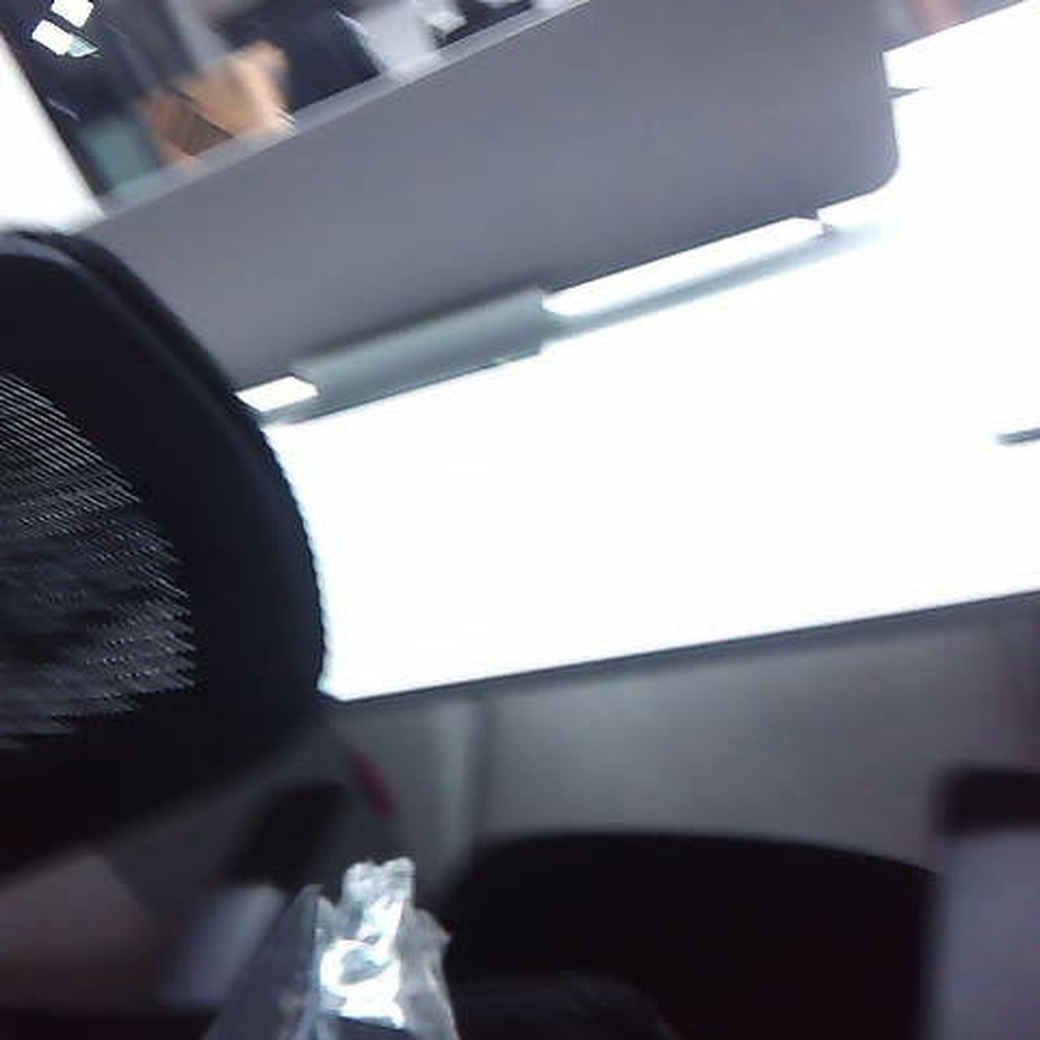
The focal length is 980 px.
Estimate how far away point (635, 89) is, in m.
1.14
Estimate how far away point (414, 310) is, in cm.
136.1
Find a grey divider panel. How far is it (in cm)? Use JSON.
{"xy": [549, 196], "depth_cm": 123.4}
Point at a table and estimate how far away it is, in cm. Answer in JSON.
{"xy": [698, 475], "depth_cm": 86.5}
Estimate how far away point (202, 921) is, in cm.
81.5
